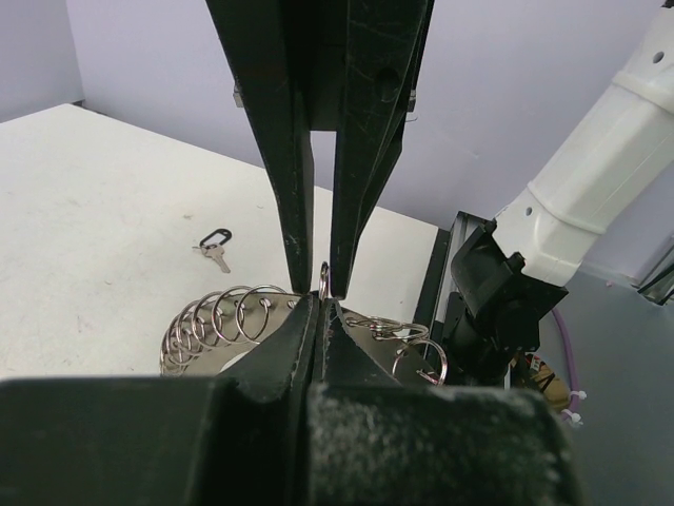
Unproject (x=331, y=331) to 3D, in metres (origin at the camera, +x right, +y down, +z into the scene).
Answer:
(-0.001, 0.019, 0.106)

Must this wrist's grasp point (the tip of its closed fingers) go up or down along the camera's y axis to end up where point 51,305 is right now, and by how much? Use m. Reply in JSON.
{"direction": "down", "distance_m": 0.029}

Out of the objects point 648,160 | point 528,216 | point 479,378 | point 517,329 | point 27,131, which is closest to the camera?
point 648,160

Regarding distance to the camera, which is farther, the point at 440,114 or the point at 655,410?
the point at 440,114

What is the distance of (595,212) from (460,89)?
341mm

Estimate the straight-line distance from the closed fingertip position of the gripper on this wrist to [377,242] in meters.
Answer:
0.435

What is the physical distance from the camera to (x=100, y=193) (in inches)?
21.70

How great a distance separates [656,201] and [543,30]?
27.5 centimetres

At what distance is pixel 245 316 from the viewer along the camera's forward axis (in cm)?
16.6

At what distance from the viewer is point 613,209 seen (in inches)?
11.41

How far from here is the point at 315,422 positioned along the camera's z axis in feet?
0.106

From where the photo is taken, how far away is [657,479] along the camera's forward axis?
14.59 inches

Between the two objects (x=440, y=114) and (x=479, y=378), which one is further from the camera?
(x=440, y=114)

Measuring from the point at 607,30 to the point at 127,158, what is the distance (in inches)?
26.21

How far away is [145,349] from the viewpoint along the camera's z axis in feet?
1.247

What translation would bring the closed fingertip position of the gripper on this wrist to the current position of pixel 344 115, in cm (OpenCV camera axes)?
(0.8, -6.1, -2.0)

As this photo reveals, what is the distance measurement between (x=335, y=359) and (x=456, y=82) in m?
0.570

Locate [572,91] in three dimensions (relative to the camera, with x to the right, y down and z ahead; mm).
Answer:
(306, -214, 527)

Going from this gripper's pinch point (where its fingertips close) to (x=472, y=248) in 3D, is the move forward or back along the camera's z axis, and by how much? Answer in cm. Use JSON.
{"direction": "forward", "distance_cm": 21.2}

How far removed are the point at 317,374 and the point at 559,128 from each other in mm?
601

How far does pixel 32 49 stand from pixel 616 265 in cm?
98.1

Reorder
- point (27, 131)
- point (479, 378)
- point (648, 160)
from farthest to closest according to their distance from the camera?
point (27, 131) → point (479, 378) → point (648, 160)

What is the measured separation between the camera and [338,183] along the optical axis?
5.50 inches

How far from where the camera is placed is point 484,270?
1.127 ft

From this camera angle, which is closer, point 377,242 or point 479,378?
point 479,378

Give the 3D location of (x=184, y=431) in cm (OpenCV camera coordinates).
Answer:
(-1.2, 1.3, 3.2)

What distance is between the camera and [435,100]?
1.927ft
